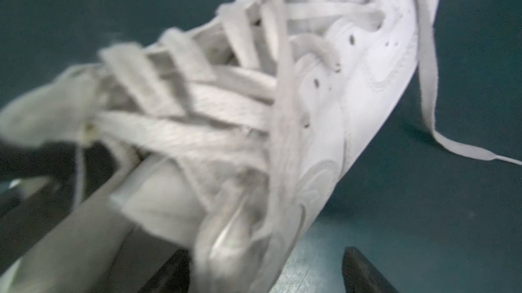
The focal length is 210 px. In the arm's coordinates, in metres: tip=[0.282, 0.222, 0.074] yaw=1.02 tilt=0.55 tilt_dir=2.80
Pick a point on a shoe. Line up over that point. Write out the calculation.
Shoe: pixel (253, 103)
Spot straight below the gripper: (271, 222)
Offset right in the image: about 0.001 m
Offset up in the image: about 0.060 m
Image right, in the arm's axes = (cos(yaw), sin(yaw)) = (cos(1.02), sin(1.02)) = (0.523, 0.852)
Image up, in the arm's axes = (-sin(yaw), cos(yaw)) = (-0.852, 0.523)
Move = offset right * image right + offset up * image up = 0.001 * (0.523, 0.852) + 0.060 * (-0.852, 0.523) = (-0.051, 0.032) m
Goal = tip + move = (0.282, 0.222) + (-0.051, 0.032) = (0.231, 0.254) m
Distance to move = sqrt((-0.051)^2 + 0.032^2) = 0.060 m
Lined up before the move (within 0.02 m)? 0.060 >= 0.02, so no
